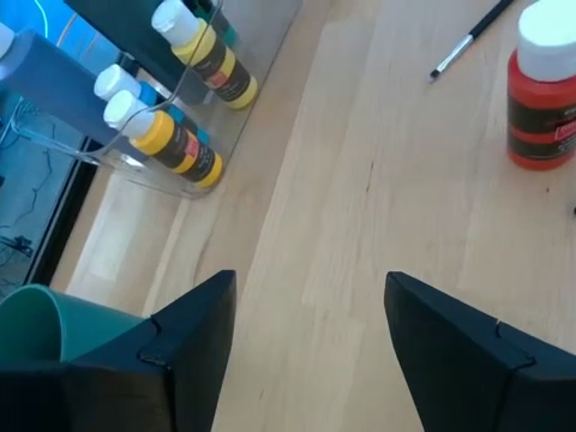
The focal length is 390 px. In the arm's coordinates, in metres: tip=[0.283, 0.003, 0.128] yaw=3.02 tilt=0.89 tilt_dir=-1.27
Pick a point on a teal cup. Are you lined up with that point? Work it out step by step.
Teal cup: at (47, 325)
Spot straight below the gripper: (401, 346)
Error right in the image ≈ -0.187 m
Error up in the image ≈ 0.010 m
Image right, in the arm's axes = (cos(yaw), sin(yaw)) = (cos(3.02), sin(3.02)) = (-0.993, 0.121)
Image up, in the arm's axes = (-sin(yaw), cos(yaw)) = (-0.121, -0.993)
Move = error right × image right + error up × image up = -0.187 × (-0.993, 0.121) + 0.010 × (-0.121, -0.993) = (0.184, -0.033) m
Goal = tip + move = (0.283, 0.003) + (0.184, -0.033) = (0.467, -0.030) m
Distance to move = √(0.184² + (-0.033)²) = 0.187 m
Lined up (within 0.02 m)? 0.187 ≥ 0.02, so no
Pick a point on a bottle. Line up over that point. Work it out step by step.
Bottle: at (559, 55)
Spot straight below the gripper: (401, 346)
Error right in the image ≈ 0.087 m
Error up in the image ≈ 0.086 m
Image right, in the arm's axes = (cos(yaw), sin(yaw)) = (cos(3.02), sin(3.02)) = (-0.993, 0.121)
Image up, in the arm's axes = (-sin(yaw), cos(yaw)) = (-0.121, -0.993)
Move = error right × image right + error up × image up = 0.087 × (-0.993, 0.121) + 0.086 × (-0.121, -0.993) = (-0.097, -0.075) m
Goal = tip + move = (0.283, 0.003) + (-0.097, -0.075) = (0.186, -0.072) m
Distance to move = √((-0.097)² + (-0.075)²) = 0.123 m
Lined up to begin with (within 0.02 m)? 0.123 ≥ 0.02, so no
